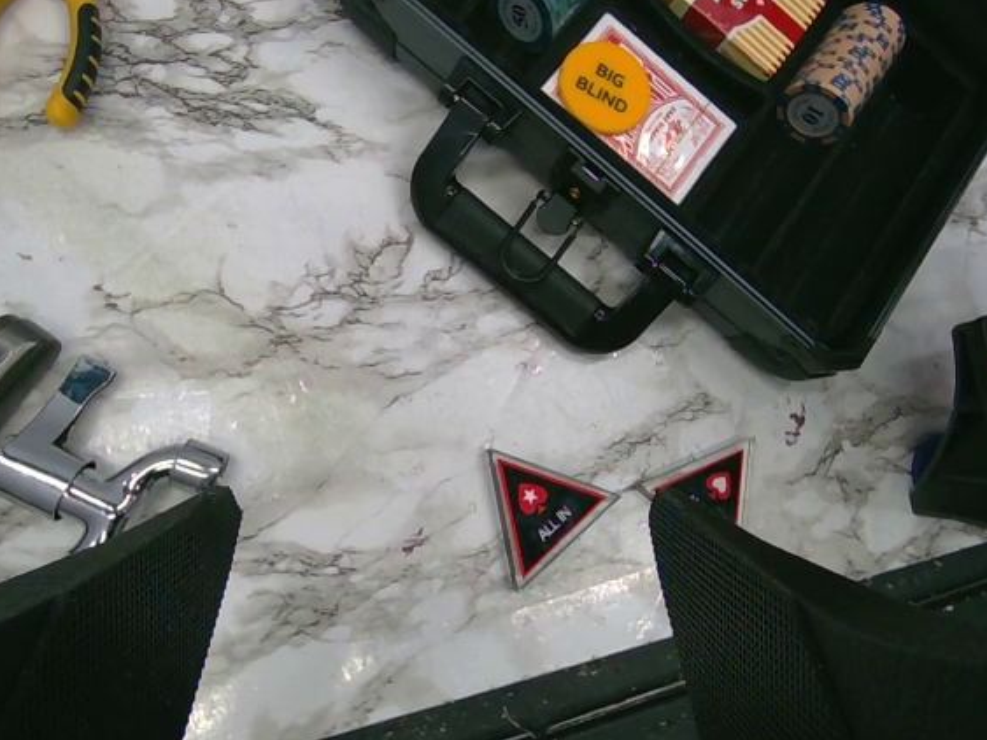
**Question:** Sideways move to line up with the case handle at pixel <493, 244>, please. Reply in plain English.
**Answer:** For the case handle at pixel <493, 244>: 1.6 cm to the right.

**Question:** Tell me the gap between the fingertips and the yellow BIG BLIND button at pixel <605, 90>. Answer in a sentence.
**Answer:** The yellow BIG BLIND button at pixel <605, 90> is 27.5 cm away.

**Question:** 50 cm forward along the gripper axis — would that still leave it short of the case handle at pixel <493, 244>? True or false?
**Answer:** False.

